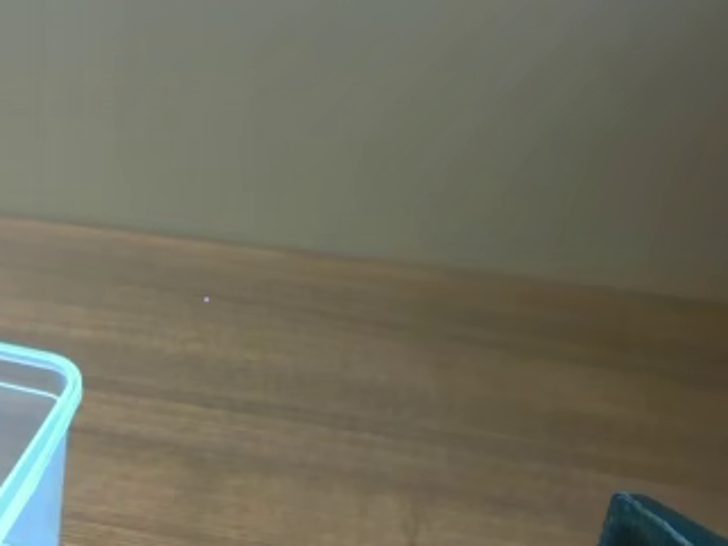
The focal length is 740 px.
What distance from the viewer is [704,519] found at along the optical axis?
420mm

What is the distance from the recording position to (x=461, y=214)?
63.9 centimetres

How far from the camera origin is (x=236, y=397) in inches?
17.21

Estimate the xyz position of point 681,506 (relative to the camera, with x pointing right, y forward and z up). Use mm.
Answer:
(166, 426, -124)

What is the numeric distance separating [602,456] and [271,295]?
247mm

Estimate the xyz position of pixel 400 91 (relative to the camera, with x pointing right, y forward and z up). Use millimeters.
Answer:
(26, 588, 143)

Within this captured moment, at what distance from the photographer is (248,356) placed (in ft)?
1.567

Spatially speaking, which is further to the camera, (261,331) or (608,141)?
(608,141)

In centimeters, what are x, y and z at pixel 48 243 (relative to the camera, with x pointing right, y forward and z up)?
(-25.8, 57.1, 2.4)

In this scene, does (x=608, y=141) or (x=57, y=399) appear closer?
(x=57, y=399)

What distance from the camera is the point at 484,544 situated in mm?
370

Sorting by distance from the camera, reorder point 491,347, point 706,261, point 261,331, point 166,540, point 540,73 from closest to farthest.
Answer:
1. point 166,540
2. point 261,331
3. point 491,347
4. point 540,73
5. point 706,261

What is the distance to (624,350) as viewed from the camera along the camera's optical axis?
581 mm

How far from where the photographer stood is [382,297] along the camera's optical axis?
1.932ft

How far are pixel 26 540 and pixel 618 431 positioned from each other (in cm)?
35.7

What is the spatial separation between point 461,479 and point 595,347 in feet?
0.678

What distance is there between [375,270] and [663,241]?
242mm

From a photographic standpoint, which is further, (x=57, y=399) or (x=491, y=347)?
(x=491, y=347)

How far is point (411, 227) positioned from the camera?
642 millimetres

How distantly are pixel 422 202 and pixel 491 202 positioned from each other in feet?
0.183

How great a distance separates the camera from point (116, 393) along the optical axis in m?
0.416

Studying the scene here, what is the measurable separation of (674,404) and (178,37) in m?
0.439

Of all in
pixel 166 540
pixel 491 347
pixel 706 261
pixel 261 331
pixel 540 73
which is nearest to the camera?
pixel 166 540
